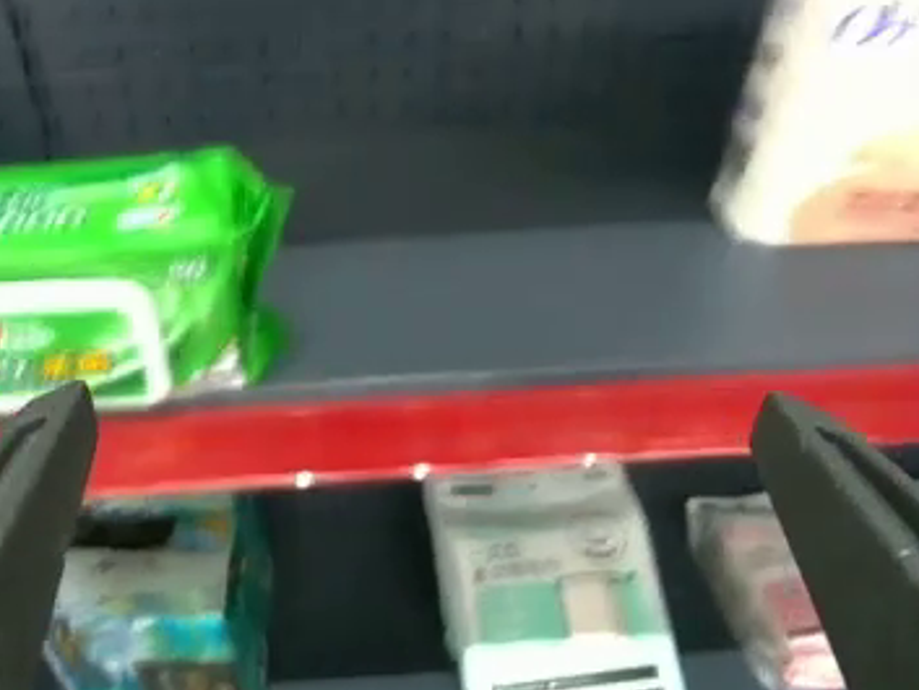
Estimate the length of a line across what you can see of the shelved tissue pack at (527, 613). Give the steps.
Actual span ≈ 17.6 cm
Endpoints: (445, 626), (659, 593)
Span in the image = sqrt((659 - 445)^2 + (626 - 593)^2) = 217 px
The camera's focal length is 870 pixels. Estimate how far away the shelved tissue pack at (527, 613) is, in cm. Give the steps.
Depth = focal length * actual span / span in the image = 870 * 17.6 / 217 = 70.6 cm
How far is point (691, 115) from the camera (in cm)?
61.2
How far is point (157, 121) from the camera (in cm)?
60.8
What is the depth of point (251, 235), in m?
0.348
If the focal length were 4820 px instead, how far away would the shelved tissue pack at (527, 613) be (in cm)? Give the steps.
Depth = focal length * actual span / span in the image = 4820 * 17.6 / 217 = 390.9 cm
